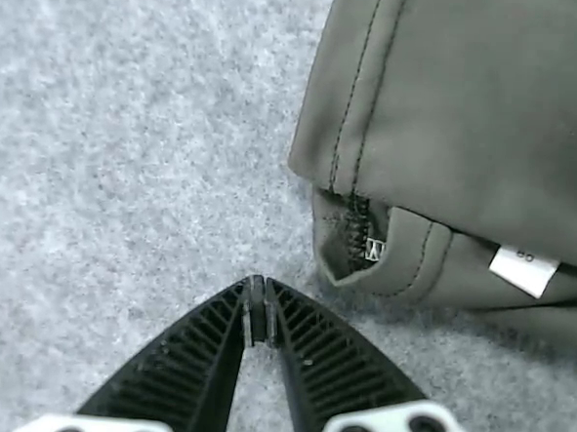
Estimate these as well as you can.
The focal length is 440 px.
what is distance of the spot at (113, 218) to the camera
5 in

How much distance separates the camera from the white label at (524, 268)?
5 in

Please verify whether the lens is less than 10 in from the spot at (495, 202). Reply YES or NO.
YES

